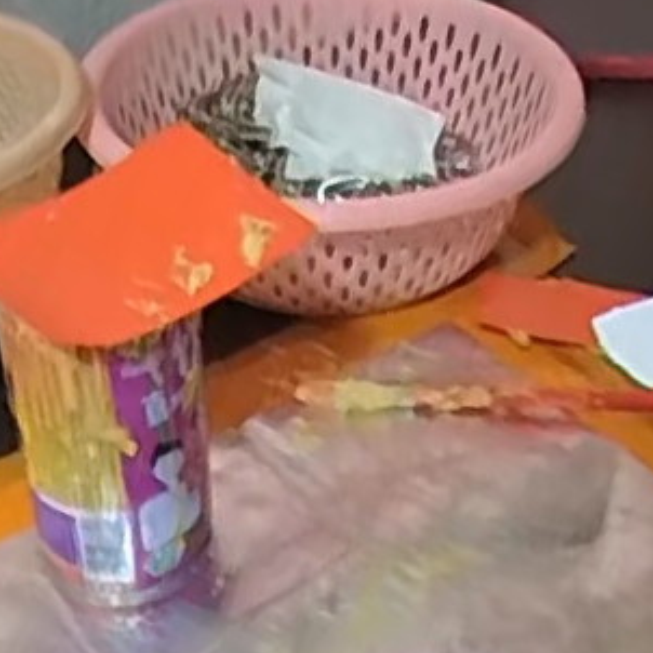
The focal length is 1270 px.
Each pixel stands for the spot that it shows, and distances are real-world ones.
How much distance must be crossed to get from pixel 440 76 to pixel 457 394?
202mm

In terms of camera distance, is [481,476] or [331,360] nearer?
[481,476]

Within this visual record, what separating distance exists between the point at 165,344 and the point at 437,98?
30.5cm

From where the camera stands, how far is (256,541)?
1.543 ft

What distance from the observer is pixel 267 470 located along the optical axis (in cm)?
50.0

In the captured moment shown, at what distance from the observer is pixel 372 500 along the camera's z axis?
1.568 ft

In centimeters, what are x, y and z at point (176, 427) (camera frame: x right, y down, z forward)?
(-5.0, 3.3, 41.6)

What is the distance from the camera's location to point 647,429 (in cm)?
52.0

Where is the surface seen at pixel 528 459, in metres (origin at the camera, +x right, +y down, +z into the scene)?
(0.078, 0.051, 0.495)

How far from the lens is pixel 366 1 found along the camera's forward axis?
25.12 inches

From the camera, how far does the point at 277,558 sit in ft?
1.516

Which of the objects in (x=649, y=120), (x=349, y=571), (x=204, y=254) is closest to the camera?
(x=204, y=254)

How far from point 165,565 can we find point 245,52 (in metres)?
0.309

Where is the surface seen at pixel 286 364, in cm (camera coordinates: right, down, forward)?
(-1.7, 1.6, 54.1)

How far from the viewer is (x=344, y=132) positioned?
62.2 cm

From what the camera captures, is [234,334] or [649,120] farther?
[649,120]

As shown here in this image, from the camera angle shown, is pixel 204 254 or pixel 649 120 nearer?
pixel 204 254

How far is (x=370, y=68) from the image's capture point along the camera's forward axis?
66.2cm

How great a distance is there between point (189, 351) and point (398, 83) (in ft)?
0.959

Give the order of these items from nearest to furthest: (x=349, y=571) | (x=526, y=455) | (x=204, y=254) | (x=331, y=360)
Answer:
(x=204, y=254) → (x=349, y=571) → (x=526, y=455) → (x=331, y=360)

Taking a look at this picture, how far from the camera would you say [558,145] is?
525 millimetres

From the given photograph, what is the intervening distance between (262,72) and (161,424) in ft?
0.930

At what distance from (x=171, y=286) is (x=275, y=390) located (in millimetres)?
146
